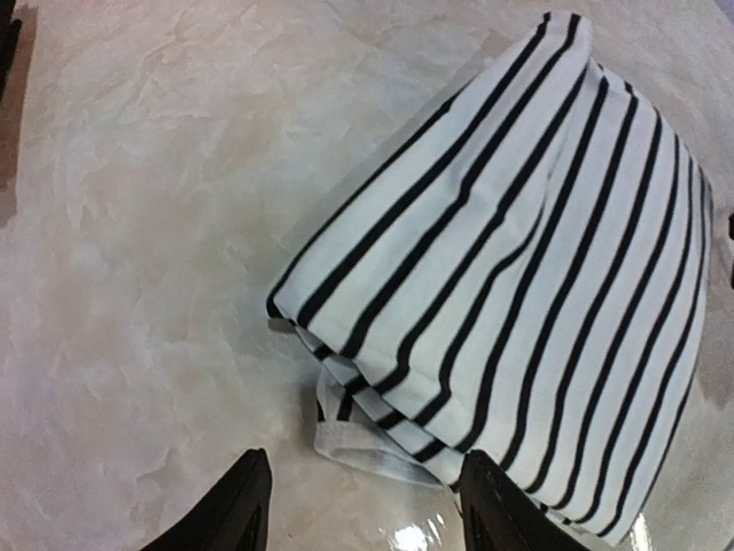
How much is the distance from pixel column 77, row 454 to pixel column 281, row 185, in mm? 169
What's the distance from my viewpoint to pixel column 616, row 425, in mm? 152
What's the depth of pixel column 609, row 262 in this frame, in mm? 162
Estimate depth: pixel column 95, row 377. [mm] 150
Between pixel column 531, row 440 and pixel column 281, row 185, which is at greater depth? pixel column 281, row 185
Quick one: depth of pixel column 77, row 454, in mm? 140
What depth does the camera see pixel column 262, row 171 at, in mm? 180
